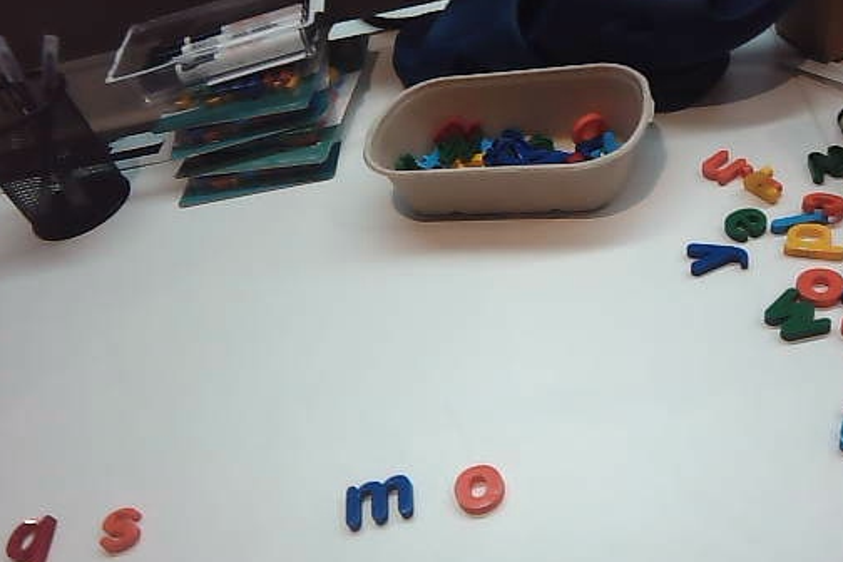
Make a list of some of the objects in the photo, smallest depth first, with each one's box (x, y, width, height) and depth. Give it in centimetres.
1. red letter o: [455, 465, 50, 50], 37.3 cm
2. blue letter m: [346, 475, 67, 57], 37.8 cm
3. blue letter: [686, 243, 62, 33], 43.7 cm
4. yellow letter: [743, 166, 40, 38], 46.5 cm
5. beige plastic bin: [365, 64, 289, 152], 53.3 cm

